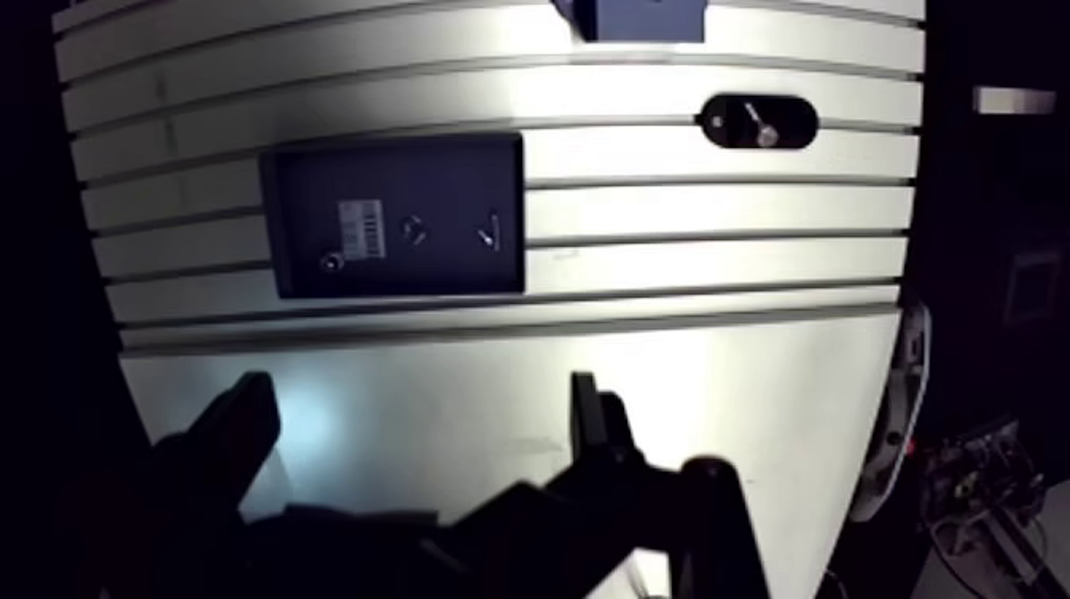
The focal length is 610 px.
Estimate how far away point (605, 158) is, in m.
0.474
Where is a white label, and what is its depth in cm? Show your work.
Position in the image: (359, 211)
Opposite edges: (359, 201), (364, 258)
Apparent size = √((364 - 359)² + (258 - 201)²) = 57 px
Real size ≈ 4.8 cm
Depth = focal length × real size / apparent size = 610 × 4.8 / 57 = 51.4 cm
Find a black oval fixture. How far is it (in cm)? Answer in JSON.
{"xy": [749, 121], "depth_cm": 43.9}
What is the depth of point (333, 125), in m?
0.456
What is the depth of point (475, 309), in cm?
52.9
